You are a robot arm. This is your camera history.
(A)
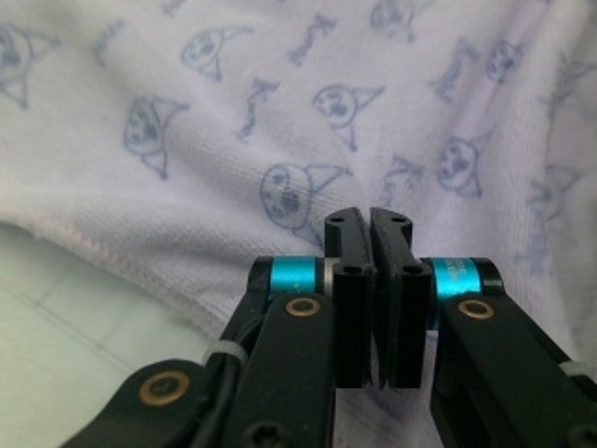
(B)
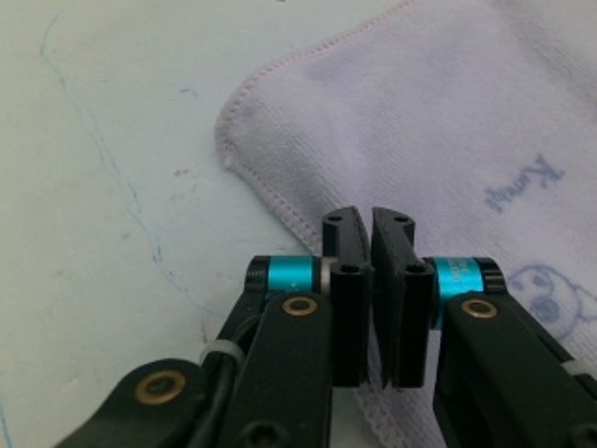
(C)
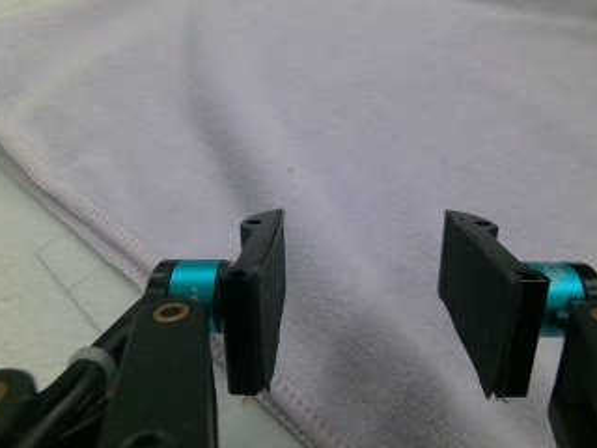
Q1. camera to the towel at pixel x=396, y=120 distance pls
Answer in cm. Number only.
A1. 20.2

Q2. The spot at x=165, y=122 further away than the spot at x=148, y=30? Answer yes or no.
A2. no

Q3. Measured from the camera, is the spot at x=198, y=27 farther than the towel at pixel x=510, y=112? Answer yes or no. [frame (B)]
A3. yes

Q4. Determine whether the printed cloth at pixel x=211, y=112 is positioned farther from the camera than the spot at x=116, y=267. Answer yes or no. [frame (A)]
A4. yes

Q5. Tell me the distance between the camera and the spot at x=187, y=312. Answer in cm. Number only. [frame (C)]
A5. 7.0

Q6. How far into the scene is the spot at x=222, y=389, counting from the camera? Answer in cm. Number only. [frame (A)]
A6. 5.9

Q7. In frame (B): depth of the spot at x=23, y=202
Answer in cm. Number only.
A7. 13.9

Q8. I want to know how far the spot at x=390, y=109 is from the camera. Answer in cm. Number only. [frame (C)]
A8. 20.7

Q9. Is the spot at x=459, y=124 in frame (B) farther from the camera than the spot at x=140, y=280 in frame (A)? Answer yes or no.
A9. yes

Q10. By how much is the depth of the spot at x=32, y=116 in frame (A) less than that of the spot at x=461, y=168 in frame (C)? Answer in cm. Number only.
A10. 5.4

